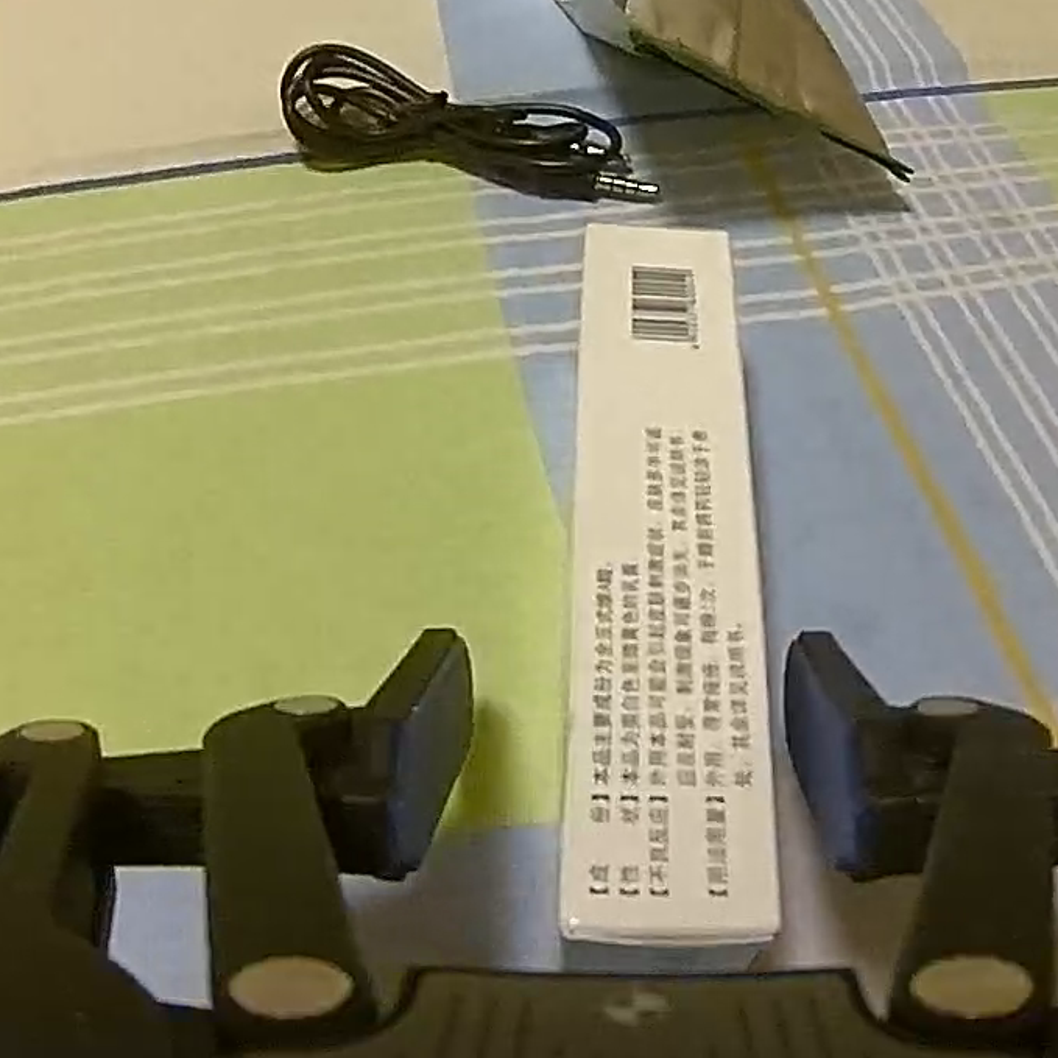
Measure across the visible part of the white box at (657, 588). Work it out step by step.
Real size ≈ 2.5 cm
Endpoints: (571, 588), (762, 588)
Apparent size = 762 - 571 = 191 px
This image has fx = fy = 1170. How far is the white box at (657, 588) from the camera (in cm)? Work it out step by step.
Depth = focal length * real size / apparent size = 1170 * 2.5 / 191 = 15.3 cm
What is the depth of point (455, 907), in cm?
16.1
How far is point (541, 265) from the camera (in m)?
0.255
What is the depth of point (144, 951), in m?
0.147
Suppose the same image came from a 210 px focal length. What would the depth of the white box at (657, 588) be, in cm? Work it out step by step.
Depth = focal length * real size / apparent size = 210 * 2.5 / 191 = 2.7 cm
